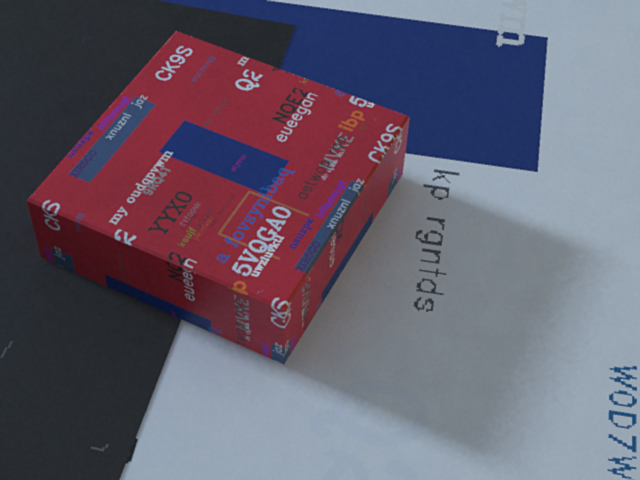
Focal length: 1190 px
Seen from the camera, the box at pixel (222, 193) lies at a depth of 33.8 centimetres.
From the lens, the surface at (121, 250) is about 33.0 centimetres away.
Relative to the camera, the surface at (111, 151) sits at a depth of 34.7 centimetres.
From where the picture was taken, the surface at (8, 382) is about 32.9 centimetres away.
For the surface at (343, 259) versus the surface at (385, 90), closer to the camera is the surface at (343, 259).
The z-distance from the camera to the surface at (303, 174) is 34.3 centimetres.
